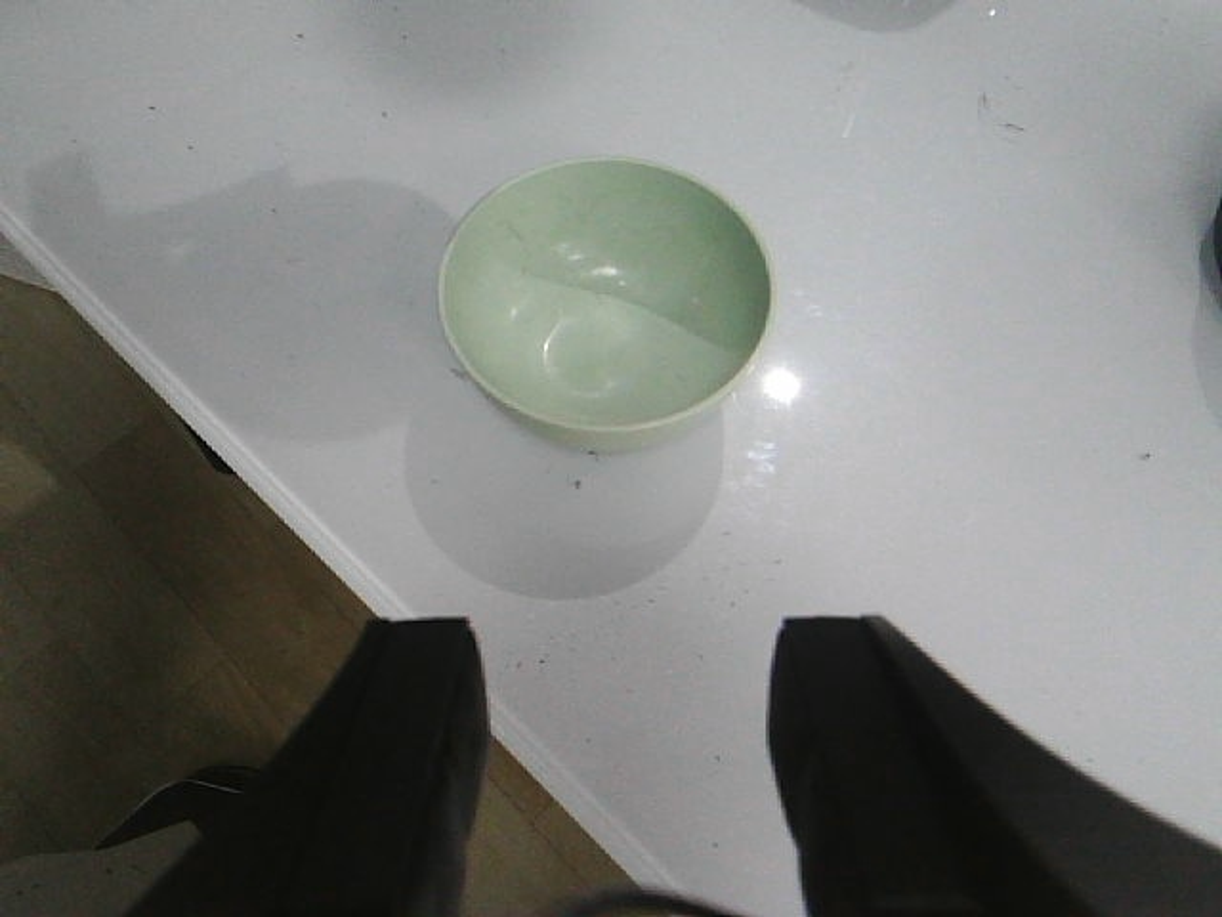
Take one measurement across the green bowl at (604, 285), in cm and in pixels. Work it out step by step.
Actual size ~ 12.4 cm
Edges: (487, 197), (723, 394)
Size in the image = sqrt((723 - 487)**2 + (394 - 197)**2) = 307 px
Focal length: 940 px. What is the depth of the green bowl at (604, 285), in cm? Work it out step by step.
Distance from the camera = focal length * actual size / size in the image = 940 * 12.4 / 307 = 38.0 cm
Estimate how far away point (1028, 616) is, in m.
0.37
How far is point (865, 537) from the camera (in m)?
0.39
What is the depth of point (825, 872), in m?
0.09
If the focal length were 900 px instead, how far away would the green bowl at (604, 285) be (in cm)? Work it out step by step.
Distance from the camera = focal length * actual size / size in the image = 900 * 12.4 / 307 = 36.4 cm
